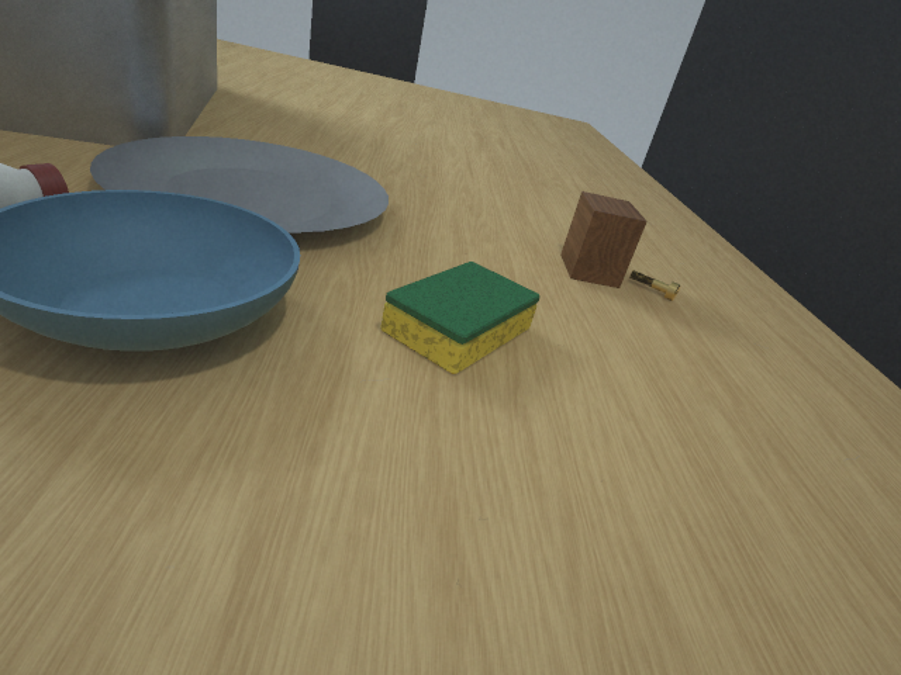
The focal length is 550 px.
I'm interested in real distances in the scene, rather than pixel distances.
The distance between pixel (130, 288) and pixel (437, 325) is 0.174 meters.
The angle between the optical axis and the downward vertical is 59 degrees.
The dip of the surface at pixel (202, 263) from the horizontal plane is 33 degrees.
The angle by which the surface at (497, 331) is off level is 88 degrees.
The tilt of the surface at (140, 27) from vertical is 0 degrees.
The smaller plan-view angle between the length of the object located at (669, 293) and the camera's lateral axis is 36 degrees.
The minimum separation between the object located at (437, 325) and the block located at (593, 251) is 0.109 meters.
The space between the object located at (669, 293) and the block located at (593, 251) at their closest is 0.011 meters.
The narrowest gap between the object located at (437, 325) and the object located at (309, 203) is 0.095 meters.
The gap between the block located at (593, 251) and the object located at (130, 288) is 0.235 meters.
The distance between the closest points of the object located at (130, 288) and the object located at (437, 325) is 0.050 meters.
